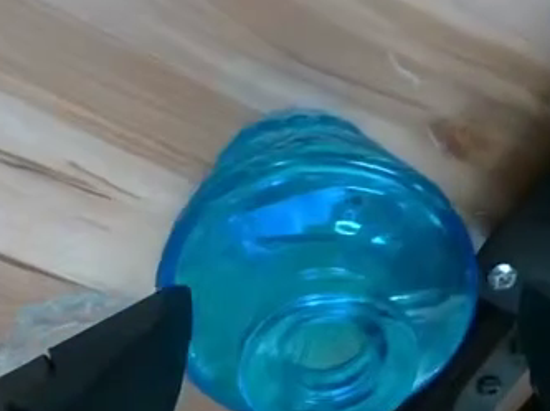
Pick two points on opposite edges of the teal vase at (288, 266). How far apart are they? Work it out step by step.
Real size ~ 7.0 cm
Edges: (192, 197), (436, 372)
Size in the image = sqrt((436 - 192)**2 + (372 - 197)**2) = 300 px
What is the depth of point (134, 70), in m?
0.17
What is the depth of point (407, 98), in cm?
18.0
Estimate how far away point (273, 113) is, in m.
0.18
